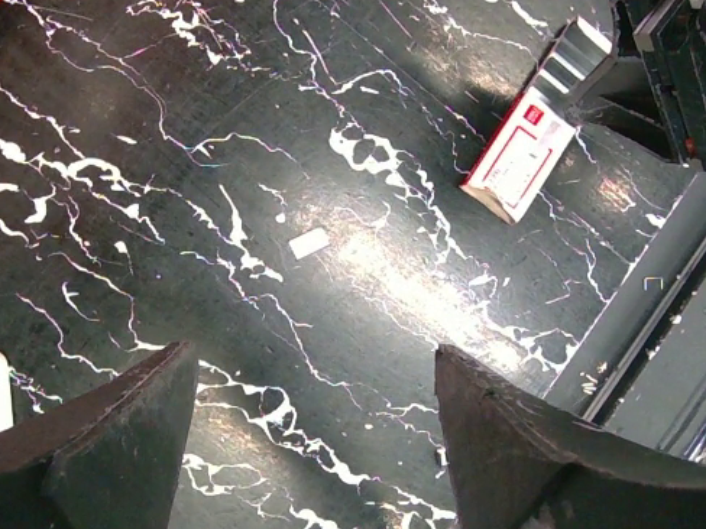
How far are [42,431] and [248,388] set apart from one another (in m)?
0.241

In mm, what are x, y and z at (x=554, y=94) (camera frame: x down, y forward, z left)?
(-102, 349, -121)

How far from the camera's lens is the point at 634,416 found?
14.38 inches

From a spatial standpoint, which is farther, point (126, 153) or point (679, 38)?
point (126, 153)

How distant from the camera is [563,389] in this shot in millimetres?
361

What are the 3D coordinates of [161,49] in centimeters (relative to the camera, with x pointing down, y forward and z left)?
(-12.0, 31.1, 10.7)

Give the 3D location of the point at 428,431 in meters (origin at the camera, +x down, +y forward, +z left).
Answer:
(0.101, 0.340, -0.045)

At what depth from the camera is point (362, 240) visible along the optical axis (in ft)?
1.092

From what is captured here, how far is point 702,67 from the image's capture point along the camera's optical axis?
22.6 cm

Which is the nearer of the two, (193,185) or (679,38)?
(679,38)

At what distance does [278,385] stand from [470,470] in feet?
0.725

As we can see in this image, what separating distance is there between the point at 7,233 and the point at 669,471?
1.058ft

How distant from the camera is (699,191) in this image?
37.7 centimetres

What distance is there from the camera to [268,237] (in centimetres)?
32.2

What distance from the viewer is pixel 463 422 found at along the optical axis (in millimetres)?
121

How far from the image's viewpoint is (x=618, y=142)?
1.194 ft

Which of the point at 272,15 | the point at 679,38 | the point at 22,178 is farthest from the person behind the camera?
the point at 272,15

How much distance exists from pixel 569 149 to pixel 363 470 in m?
0.232

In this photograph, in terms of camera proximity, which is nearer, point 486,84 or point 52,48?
point 52,48

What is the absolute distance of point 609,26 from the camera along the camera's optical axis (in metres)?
0.363

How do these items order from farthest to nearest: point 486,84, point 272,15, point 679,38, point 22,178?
point 486,84 > point 272,15 > point 22,178 > point 679,38

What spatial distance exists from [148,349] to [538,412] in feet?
0.846

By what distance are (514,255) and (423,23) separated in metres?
0.149
